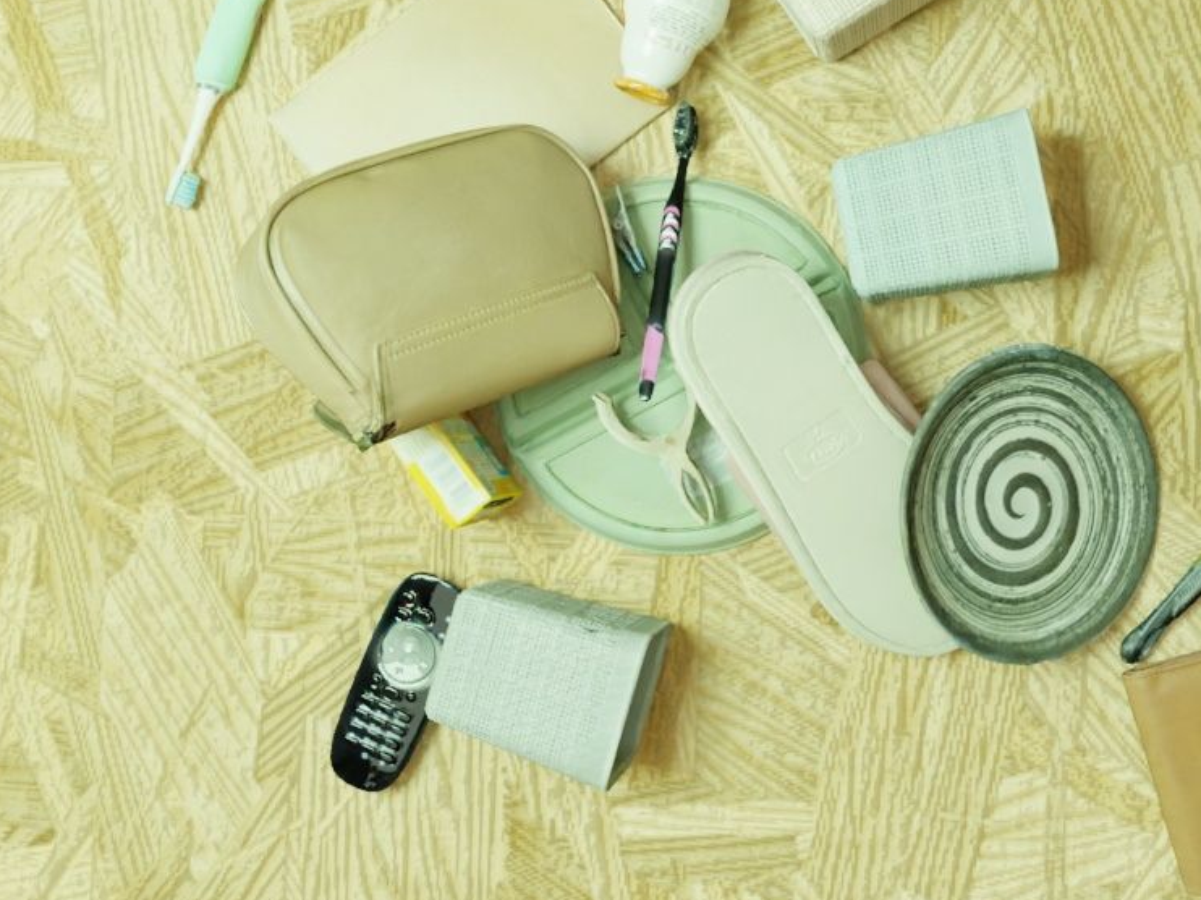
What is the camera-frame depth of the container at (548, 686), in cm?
85.6
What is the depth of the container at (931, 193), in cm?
84.0
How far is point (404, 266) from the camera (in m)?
0.759
